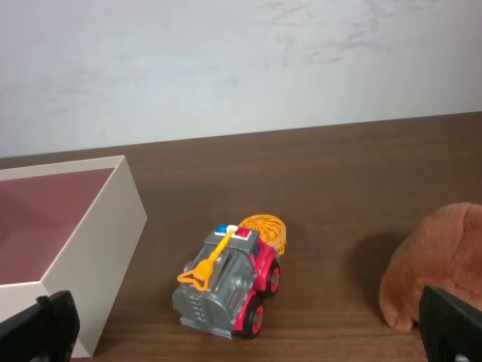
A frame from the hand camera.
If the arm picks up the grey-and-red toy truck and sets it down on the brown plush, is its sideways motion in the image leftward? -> no
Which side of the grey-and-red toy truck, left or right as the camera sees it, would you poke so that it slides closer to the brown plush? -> left
